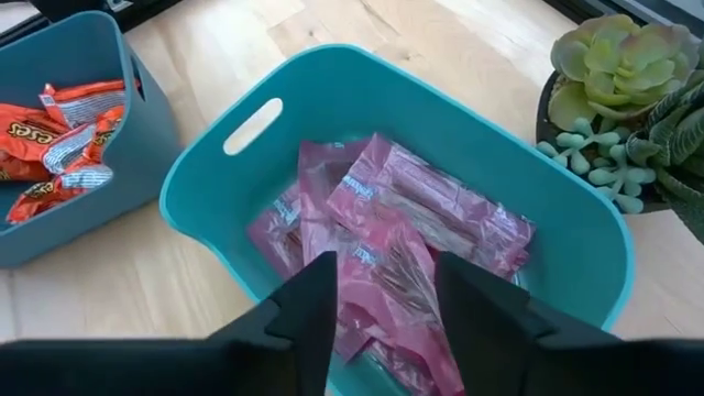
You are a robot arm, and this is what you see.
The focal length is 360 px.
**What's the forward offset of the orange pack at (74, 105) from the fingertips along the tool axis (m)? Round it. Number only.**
0.21

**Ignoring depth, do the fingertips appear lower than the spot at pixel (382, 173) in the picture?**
yes

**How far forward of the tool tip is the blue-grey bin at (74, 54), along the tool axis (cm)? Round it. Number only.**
22

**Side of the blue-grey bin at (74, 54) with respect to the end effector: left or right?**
left

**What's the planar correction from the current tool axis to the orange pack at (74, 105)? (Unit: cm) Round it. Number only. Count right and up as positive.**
-25, 3

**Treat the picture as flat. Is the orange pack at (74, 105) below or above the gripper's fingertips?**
above

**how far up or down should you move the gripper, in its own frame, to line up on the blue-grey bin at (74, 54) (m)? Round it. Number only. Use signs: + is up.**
0.07

